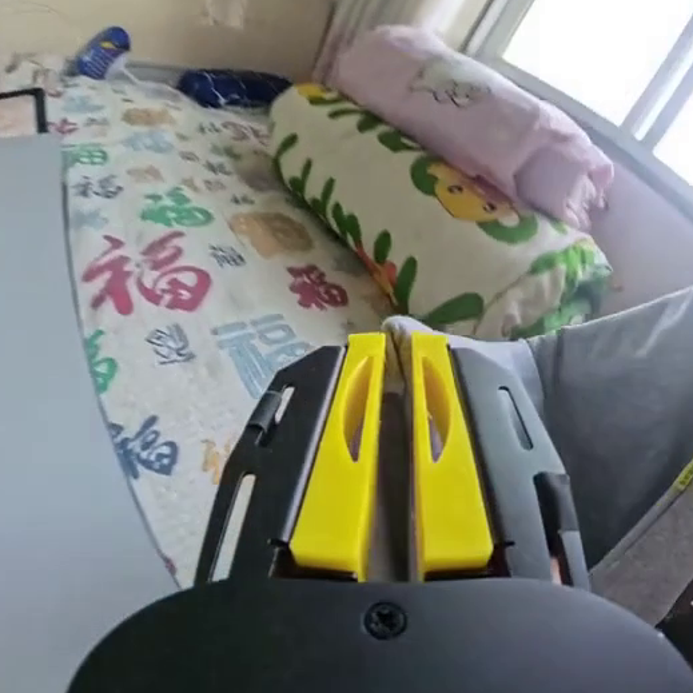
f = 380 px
1. Estimate, in the real 3D scene, the distance from the surface at (x=550, y=203) to the surface at (x=222, y=355). Measure in cm.
about 78.5 centimetres
2. Estimate, in the real 3D scene, the distance from the surface at (x=123, y=330) to the surface at (x=355, y=72). Measure in cm.
about 112.2 centimetres
3. Estimate, in the real 3D scene, the distance from the surface at (x=379, y=46) to the surface at (x=558, y=103). Measure in cm.
about 88.4 centimetres
4. What is the distance between the camera and the surface at (x=222, y=355) (cm)?
about 64.8 centimetres
5. How far away does the surface at (x=123, y=330) sit from the point where this was shot (cm)?
about 59.1 centimetres
6. Which is the more faraway one, the surface at (x=355, y=72) or the surface at (x=156, y=488)?
the surface at (x=355, y=72)
7. Please compare the surface at (x=550, y=203) and the surface at (x=558, y=103) and say which is nearer to the camera.
the surface at (x=550, y=203)
